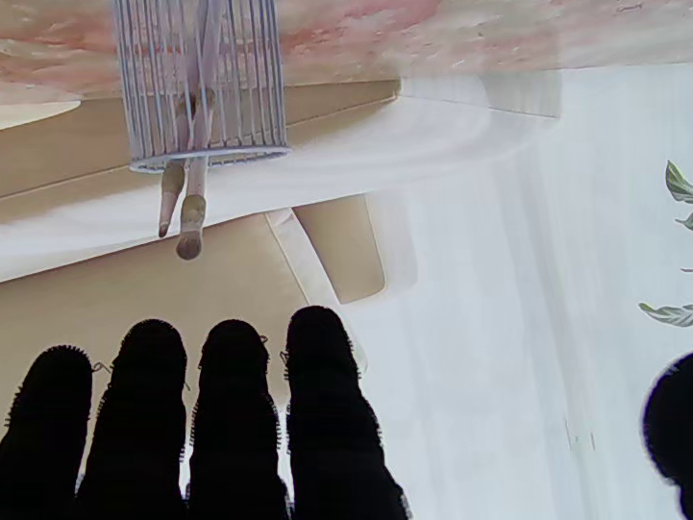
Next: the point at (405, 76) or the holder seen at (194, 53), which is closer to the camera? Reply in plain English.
The holder seen at (194, 53) is closest.
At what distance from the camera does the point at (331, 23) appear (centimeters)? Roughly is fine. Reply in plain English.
Maybe 40 cm.
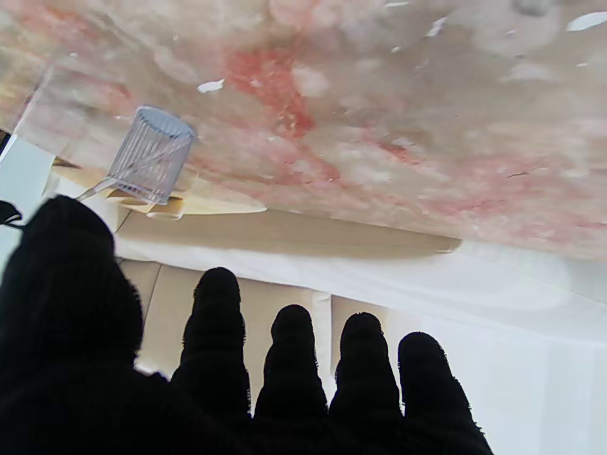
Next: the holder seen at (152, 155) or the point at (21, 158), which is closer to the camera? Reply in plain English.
The holder seen at (152, 155) is closest.
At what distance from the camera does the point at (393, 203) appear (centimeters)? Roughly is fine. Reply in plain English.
Maybe 49 cm.
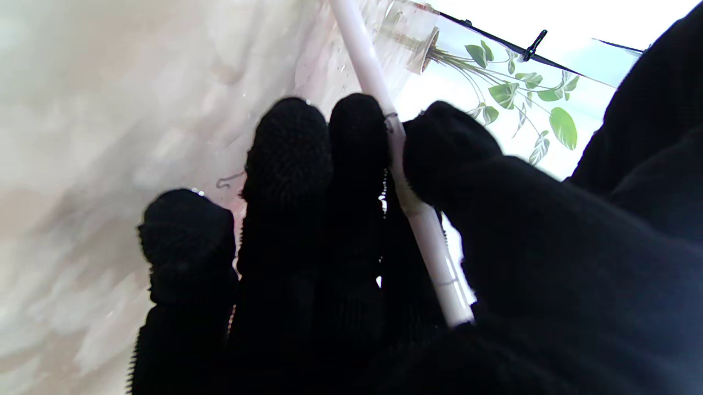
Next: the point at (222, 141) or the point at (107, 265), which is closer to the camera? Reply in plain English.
The point at (107, 265) is closest.
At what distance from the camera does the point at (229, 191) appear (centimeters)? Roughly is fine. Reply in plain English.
Maybe 16 cm.
